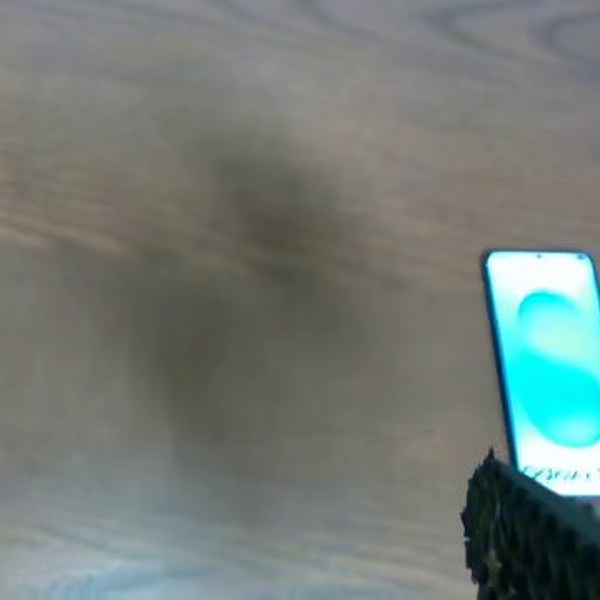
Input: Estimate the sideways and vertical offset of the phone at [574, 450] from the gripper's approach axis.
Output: right 0.205 m, then down 0.151 m
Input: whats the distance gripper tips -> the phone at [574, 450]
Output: around 0.312 m
